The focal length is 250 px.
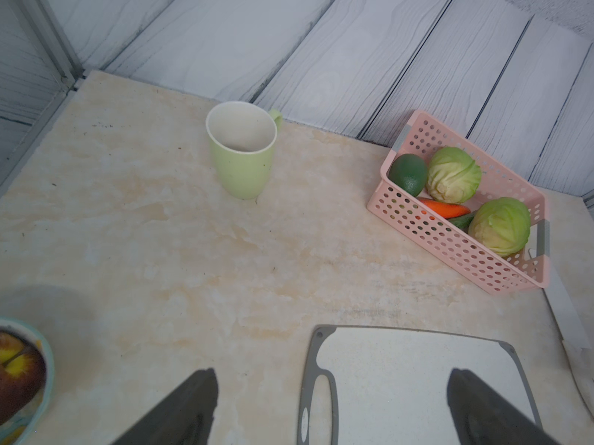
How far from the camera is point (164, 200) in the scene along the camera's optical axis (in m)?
0.352

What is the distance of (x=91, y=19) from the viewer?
1.289 feet

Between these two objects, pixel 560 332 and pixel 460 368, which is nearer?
pixel 460 368

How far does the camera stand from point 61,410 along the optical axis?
0.792 ft

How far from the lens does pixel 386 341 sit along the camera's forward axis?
0.315 meters

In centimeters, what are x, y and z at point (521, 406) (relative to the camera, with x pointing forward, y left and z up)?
(30.6, -31.5, -24.2)

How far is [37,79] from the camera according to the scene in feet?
1.315

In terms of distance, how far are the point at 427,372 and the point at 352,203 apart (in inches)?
9.92

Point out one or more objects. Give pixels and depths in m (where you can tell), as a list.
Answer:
- cucumber [462, 220]
- bowl [46, 358]: 0.221 m
- mug [241, 170]: 0.313 m
- avocado [408, 173]: 0.389 m
- carrot [444, 208]

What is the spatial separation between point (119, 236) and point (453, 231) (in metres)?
0.435

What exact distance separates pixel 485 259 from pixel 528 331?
0.160 meters

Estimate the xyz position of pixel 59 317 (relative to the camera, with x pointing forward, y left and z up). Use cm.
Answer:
(27.4, 23.5, -9.0)

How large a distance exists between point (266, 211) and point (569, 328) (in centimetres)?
55.5

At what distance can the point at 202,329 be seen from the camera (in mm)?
289

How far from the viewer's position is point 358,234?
0.385 meters

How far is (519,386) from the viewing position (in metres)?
0.319

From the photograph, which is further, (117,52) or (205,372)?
(117,52)

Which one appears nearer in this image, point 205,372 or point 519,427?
point 519,427
